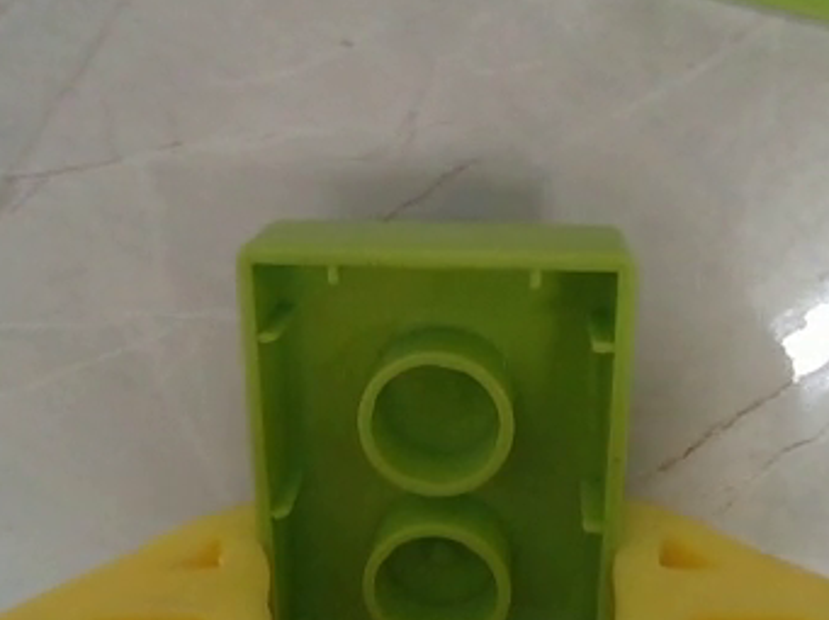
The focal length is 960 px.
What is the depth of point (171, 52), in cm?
9.5
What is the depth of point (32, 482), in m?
0.11
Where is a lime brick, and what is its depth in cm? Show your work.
Location: (441, 475)
Edge pixels: (258, 505), (618, 505)
Size in pixels = 618 - 258 = 360 px
Real size ≈ 3.0 cm
Distance = focal length * real size / size in pixels = 960 * 3.0 / 360 = 8.0 cm
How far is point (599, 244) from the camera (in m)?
0.08
